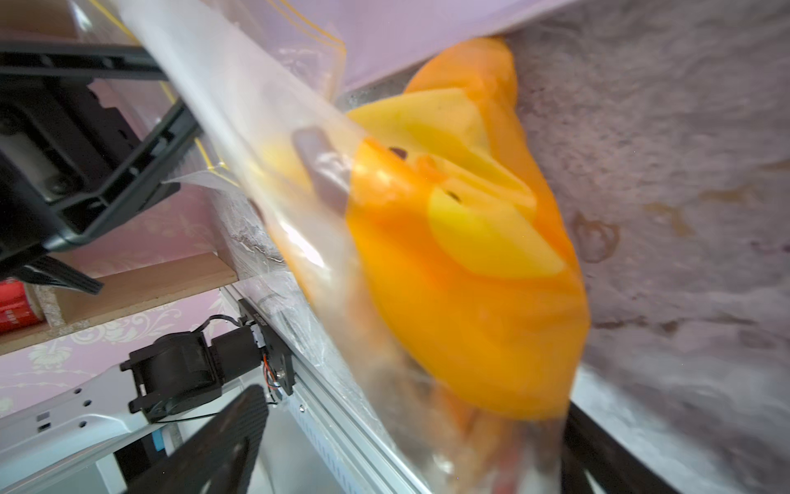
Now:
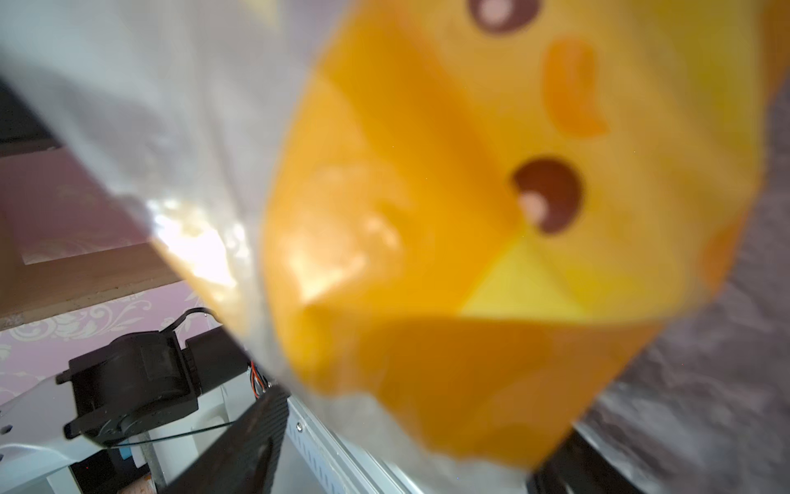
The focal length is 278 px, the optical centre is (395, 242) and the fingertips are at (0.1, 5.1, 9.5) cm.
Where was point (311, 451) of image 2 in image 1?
[311, 428]
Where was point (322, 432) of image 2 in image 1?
[319, 410]
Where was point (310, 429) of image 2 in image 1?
[309, 409]
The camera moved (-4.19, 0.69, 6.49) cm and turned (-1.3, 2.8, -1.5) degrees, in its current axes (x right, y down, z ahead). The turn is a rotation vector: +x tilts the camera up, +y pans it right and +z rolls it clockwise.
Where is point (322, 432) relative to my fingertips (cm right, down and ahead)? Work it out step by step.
Same point in image 1: (319, 410)
Lens distortion: small, but non-square pixels can throw off triangulation
Estimated depth ≈ 26.8 cm
Right of the camera ≈ -7.0 cm
Down from the camera ≈ 17.2 cm
From the fingertips = (right, down, depth) - fingertips = (-7.0, 17.2, 26.8) - (0.1, 5.1, 9.5) = (-7.1, 12.1, 17.3) cm
Would the fingertips close on that exact spot? no
